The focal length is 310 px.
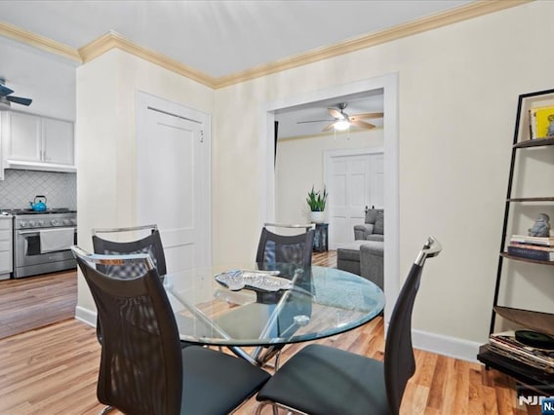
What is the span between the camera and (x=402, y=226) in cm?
253

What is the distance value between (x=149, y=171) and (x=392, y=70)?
7.49 feet

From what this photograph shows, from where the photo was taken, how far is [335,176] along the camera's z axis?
22.3 feet

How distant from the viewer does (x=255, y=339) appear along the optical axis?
1122 millimetres

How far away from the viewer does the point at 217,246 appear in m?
3.62

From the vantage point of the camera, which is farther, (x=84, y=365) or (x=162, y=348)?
(x=84, y=365)

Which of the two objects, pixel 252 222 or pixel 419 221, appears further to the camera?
pixel 252 222

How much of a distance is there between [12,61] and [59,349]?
279 cm

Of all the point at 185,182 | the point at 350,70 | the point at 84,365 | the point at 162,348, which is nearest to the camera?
the point at 162,348

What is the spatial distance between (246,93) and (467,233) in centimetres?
247

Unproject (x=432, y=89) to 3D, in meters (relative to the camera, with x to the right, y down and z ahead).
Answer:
(1.16, -0.89, 2.39)

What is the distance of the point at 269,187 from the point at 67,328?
226 centimetres

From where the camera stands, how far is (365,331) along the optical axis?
2722 millimetres

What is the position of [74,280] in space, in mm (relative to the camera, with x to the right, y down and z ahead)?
(-2895, 1038, 4386)

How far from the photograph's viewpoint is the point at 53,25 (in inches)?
93.5

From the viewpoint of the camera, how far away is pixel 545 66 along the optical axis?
202cm

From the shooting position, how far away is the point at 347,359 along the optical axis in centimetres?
129

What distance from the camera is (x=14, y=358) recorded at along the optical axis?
84.8 inches

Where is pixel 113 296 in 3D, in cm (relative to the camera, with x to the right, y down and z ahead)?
(-47, 26, 88)

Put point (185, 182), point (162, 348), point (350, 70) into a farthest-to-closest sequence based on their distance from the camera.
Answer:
1. point (185, 182)
2. point (350, 70)
3. point (162, 348)

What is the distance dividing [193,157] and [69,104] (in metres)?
2.48

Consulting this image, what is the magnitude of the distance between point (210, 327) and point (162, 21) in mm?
2298
